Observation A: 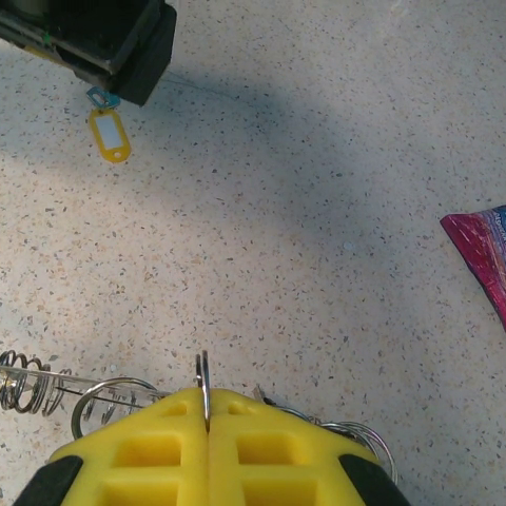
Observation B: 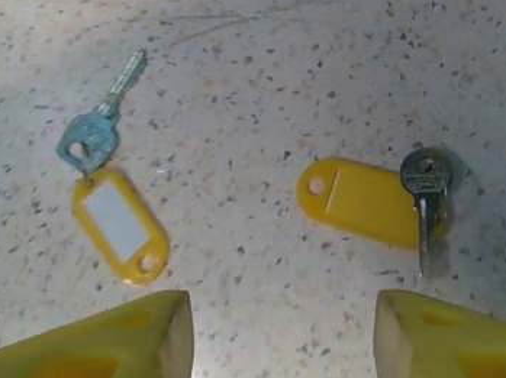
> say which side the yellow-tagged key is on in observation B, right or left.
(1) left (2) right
(2)
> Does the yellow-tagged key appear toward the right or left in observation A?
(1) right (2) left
(2)
